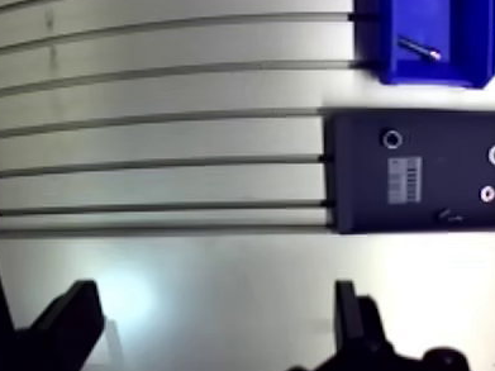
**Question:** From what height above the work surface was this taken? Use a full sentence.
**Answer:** The camera is 50.5 cm above the work surface.

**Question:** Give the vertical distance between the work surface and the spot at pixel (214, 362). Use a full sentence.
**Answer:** The spot at pixel (214, 362) is 0.0 cm above the work surface.

